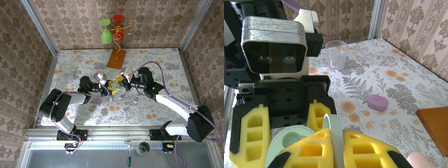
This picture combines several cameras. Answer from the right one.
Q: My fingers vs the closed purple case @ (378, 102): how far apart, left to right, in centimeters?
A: Right by 11.8 cm.
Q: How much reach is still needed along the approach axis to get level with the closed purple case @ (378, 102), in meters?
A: ~0.260 m.
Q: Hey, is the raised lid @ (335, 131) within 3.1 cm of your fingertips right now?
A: Yep.
